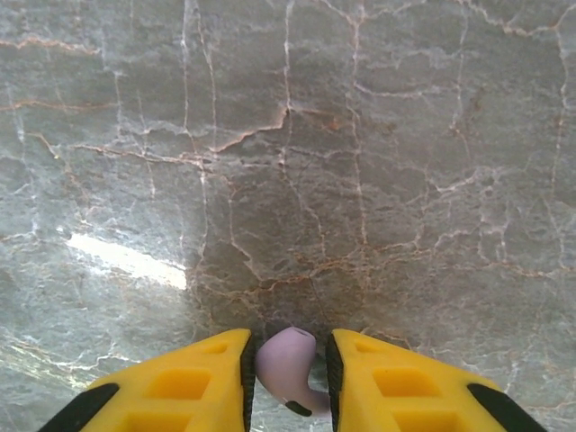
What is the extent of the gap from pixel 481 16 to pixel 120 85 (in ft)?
0.253

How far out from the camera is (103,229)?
0.279 ft

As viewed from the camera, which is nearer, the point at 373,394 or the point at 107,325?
the point at 373,394

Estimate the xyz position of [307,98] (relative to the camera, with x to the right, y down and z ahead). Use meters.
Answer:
(0.003, -0.025, 0.076)

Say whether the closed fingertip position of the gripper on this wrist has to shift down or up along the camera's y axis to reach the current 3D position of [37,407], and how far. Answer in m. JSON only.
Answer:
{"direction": "down", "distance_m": 0.020}

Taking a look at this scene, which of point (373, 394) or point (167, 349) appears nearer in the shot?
point (373, 394)

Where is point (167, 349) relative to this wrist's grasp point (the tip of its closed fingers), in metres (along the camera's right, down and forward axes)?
(-0.034, 0.001, 0.001)

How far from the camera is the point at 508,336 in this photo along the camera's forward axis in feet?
0.298

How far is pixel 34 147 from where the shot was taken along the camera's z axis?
8.0 centimetres

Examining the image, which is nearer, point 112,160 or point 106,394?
point 106,394

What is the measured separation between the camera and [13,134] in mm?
79

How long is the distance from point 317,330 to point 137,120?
0.067 metres

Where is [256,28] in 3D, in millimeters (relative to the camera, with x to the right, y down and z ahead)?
(-7, -38, 72)

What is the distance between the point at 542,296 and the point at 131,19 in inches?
4.53

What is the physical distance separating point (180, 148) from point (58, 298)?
0.052m

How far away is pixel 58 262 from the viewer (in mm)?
87

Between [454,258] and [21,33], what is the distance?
0.109 m

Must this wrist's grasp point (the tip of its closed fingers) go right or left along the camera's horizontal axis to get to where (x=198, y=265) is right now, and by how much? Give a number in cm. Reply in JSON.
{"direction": "left", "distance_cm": 2.3}

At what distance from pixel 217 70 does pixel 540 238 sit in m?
0.084

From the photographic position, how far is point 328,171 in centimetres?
8.0

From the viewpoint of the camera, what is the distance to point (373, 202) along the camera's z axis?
0.082 m

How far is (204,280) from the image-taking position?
88 mm

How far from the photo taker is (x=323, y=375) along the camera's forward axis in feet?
0.314

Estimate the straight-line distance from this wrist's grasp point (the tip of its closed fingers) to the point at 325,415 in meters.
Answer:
0.021

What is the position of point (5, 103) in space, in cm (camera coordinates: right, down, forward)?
(-6.3, -2.4, 7.7)
